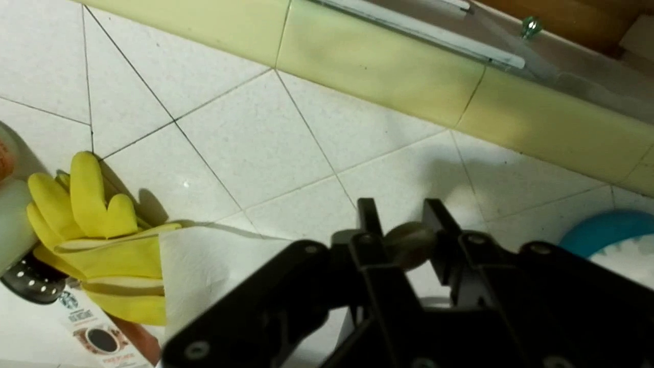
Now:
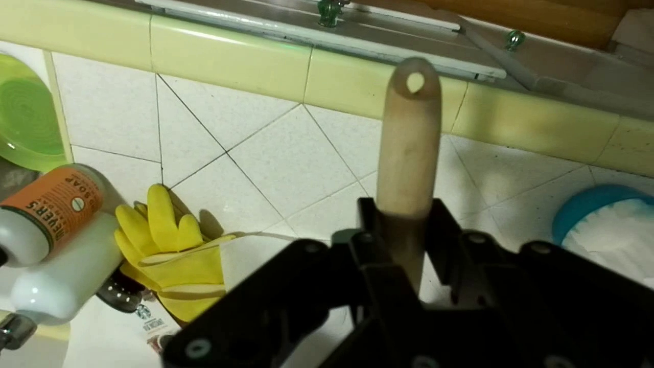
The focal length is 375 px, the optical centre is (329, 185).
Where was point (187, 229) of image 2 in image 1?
[118, 212]
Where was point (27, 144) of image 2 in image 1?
out of view
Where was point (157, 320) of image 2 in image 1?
[85, 311]
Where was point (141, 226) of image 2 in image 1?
[61, 202]
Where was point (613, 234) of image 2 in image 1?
[630, 269]
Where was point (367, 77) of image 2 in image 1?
[359, 44]
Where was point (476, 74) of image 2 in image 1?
[489, 59]
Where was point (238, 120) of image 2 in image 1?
[190, 81]
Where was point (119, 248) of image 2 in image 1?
[32, 227]
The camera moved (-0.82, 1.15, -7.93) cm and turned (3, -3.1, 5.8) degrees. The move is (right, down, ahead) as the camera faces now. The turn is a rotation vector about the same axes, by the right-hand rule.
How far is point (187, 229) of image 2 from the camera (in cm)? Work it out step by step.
Same point in image 1: (118, 212)
Lens distortion: small
Corrected for the turn = (118, 212) rotated by (-3, 3.1, -5.8) degrees = (147, 251)
Parallax in x = 147 − 187 = -40 px
Pixels from centre = 147 − 329 = -182 px
Depth = (focal length × move right − pixels from centre × move ahead) ÷ parallax = (375 × (-0.82) − (-182) × (-7.93)) ÷ (-40) = (-307.5 − 1443.26) ÷ (-40) = -1750.76 ÷ (-40) = 43.8 cm
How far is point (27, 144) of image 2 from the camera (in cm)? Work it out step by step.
Same point in image 1: out of view, so can't triangulate
Estimated depth ≈ 58.3 cm
